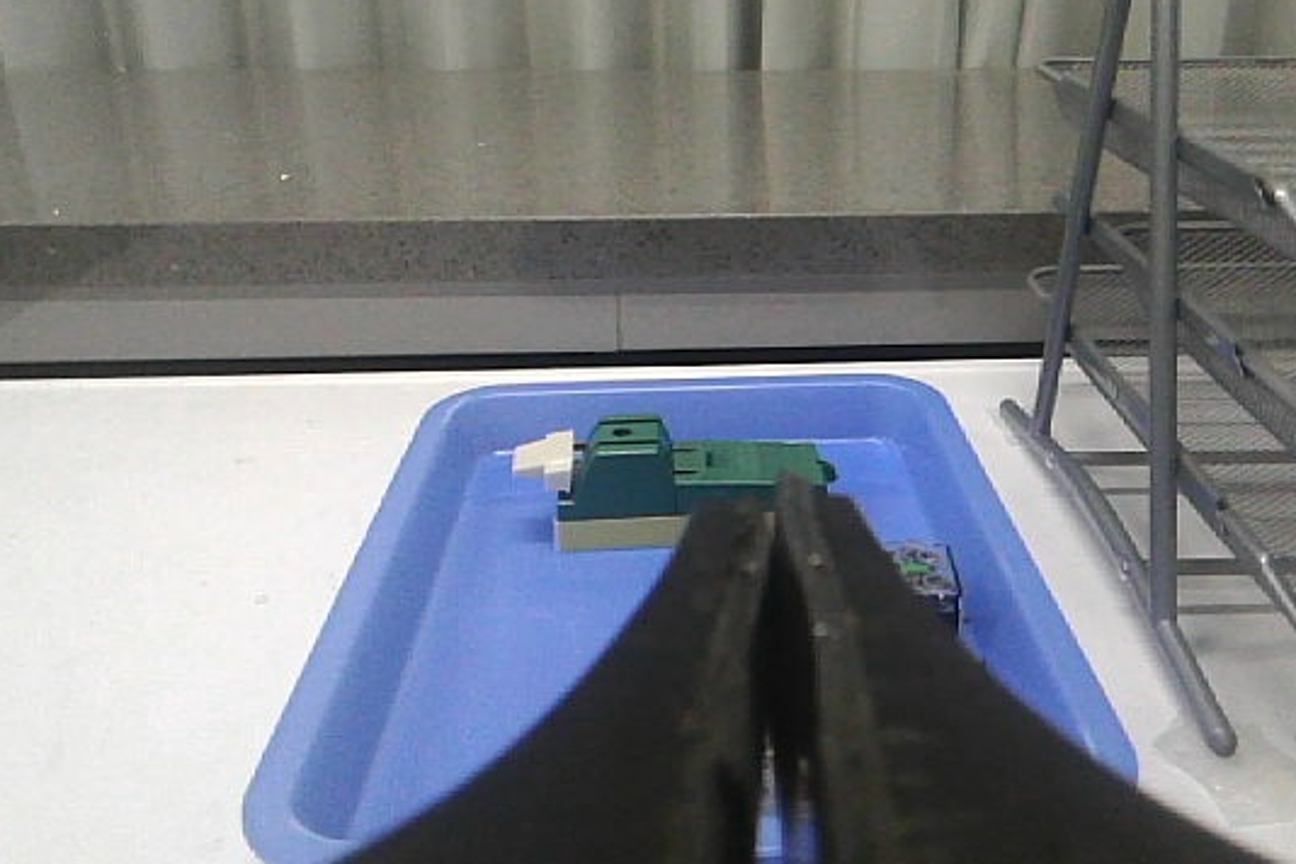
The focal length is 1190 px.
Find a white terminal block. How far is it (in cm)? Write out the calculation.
Pixel: (544, 459)
Endpoints: (513, 461), (573, 461)
Span in the image = 573 - 513 = 60 px
Physical span ~ 2.7 cm
Depth = focal length * physical span / span in the image = 1190 * 2.7 / 60 = 53.5 cm
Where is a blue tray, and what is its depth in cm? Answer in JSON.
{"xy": [464, 622], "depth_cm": 47.4}
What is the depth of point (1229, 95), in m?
0.651
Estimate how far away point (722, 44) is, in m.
1.314
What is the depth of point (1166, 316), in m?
0.440
